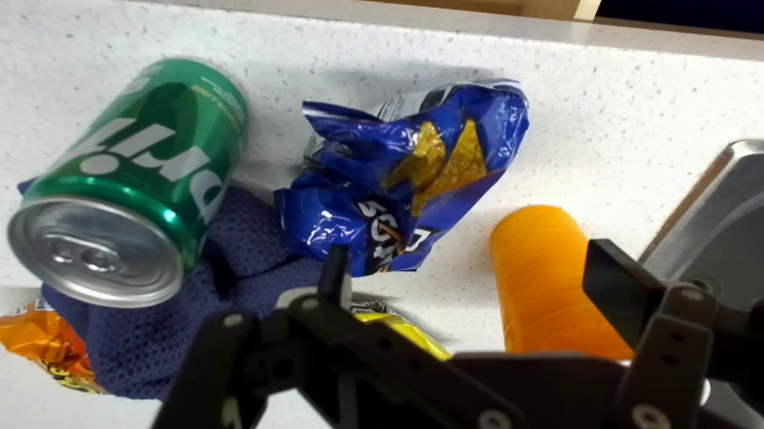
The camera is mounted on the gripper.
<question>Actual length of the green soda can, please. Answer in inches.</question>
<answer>4.4 inches.</answer>
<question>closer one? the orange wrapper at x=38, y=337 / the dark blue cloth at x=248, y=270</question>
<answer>The dark blue cloth.</answer>
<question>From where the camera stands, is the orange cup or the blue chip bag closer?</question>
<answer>The blue chip bag.</answer>
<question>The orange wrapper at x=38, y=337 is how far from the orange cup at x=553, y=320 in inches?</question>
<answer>12.8 inches.</answer>
